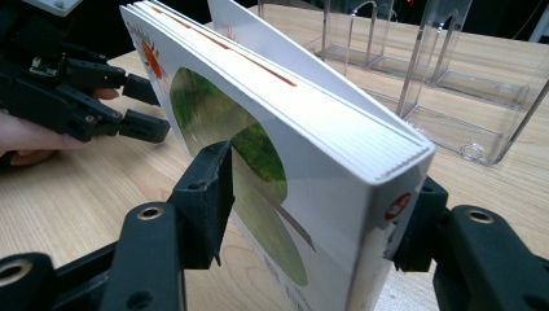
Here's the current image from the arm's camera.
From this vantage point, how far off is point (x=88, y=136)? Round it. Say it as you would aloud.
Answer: twenty-one centimetres
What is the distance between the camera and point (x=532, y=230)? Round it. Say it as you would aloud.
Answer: seventeen centimetres
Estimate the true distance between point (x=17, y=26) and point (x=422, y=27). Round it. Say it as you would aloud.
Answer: twenty-seven centimetres
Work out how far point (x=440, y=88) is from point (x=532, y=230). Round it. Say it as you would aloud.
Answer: seventeen centimetres
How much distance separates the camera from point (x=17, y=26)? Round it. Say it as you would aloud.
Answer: eighteen centimetres
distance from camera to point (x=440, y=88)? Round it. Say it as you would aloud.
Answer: thirty centimetres
